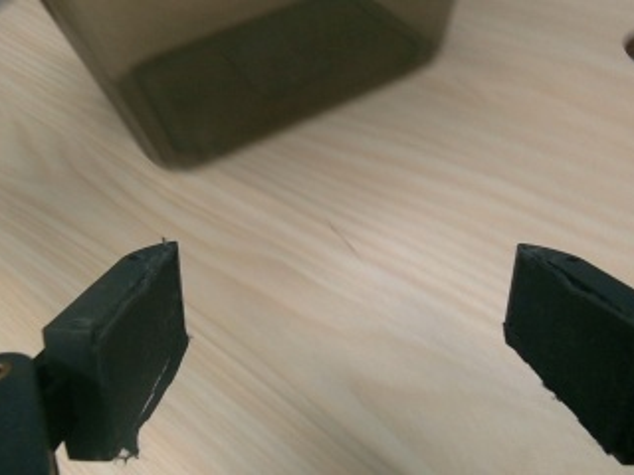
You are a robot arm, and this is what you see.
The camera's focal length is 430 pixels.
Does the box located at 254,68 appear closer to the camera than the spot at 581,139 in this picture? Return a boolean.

True

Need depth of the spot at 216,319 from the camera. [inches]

7.1in

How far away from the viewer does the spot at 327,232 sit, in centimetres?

20.2cm

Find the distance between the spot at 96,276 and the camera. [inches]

7.8in

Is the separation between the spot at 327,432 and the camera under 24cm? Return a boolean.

True

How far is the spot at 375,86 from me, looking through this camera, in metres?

0.249m

